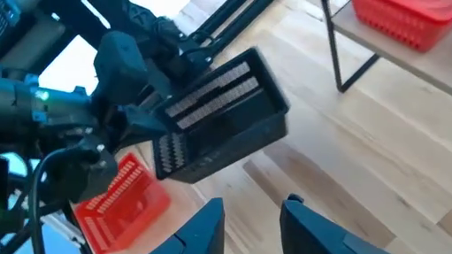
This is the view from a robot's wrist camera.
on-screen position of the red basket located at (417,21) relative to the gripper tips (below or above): above
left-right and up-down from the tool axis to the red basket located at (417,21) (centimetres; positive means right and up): 17.2, 8.5
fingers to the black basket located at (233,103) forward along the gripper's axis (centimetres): 23.1
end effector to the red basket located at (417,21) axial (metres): 0.206
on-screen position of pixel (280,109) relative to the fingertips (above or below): above
